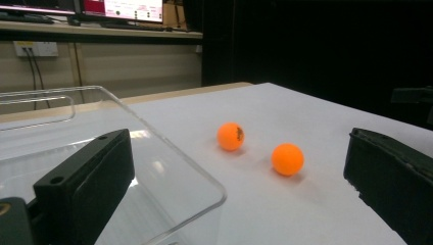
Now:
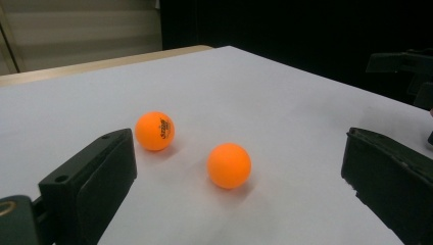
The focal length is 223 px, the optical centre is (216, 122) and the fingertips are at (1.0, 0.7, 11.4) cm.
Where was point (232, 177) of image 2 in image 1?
[291, 166]
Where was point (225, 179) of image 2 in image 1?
[285, 167]
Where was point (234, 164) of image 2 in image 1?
[292, 157]
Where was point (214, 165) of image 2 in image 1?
[277, 158]
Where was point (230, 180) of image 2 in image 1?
[289, 168]
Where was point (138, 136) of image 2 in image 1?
[219, 139]
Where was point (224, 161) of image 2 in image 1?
[286, 153]
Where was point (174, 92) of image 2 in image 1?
[232, 114]
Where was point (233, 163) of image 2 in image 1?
[291, 156]
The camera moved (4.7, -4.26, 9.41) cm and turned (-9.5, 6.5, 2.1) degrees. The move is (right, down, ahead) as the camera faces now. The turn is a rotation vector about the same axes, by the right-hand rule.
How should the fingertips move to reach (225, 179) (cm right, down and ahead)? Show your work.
Match in image 1: (285, 167)
Lens distortion: small
Corrected for the turn = (285, 167) rotated by (9.5, -6.5, -2.1) degrees = (258, 127)
Parallax in y = 127 - 179 = -52 px
Pixels from centre = 127 - 122 = 5 px
Depth = (focal length * move down - pixels from centre * move ahead) / parallax = (223 * (-4.26) - 5 * 9.41) / (-52) = (-949.98 - 47.05) / (-52) = -997.03 / (-52) = 19.2 cm
Right of the camera = (x - centre x) * depth / focal length = (225 - 216) * 19.2 / 223 = 0.8 cm
Down from the camera = (y - centre y) * depth / focal length = (179 - 122) * 19.2 / 223 = 4.9 cm
Offset = (right, down, depth) - fingertips = (0.8, 4.9, 19.2) - (1.0, 0.7, 11.4) = (-0.2, 4.2, 7.8) cm
Would the fingertips close on that exact spot? no
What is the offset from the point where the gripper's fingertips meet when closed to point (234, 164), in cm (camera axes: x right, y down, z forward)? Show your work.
Match in image 1: (292, 157)
Lens distortion: small
Corrected for the turn = (292, 157) rotated by (9.5, -6.5, -2.1) degrees = (265, 117)
Parallax in y = 117 - 164 = -47 px
Pixels from centre = 117 - 122 = -5 px
Depth = (focal length * move down - pixels from centre * move ahead) / parallax = (223 * (-4.26) - (-5) * 9.41) / (-47) = (-949.98 - (-47.05)) / (-47) = -902.93 / (-47) = 19.2 cm
Right of the camera = (x - centre x) * depth / focal length = (234 - 216) * 19.2 / 223 = 1.5 cm
Down from the camera = (y - centre y) * depth / focal length = (164 - 122) * 19.2 / 223 = 3.6 cm
Offset = (right, down, depth) - fingertips = (1.5, 3.6, 19.2) - (1.0, 0.7, 11.4) = (0.5, 2.9, 7.8) cm
Would the fingertips close on that exact spot? no
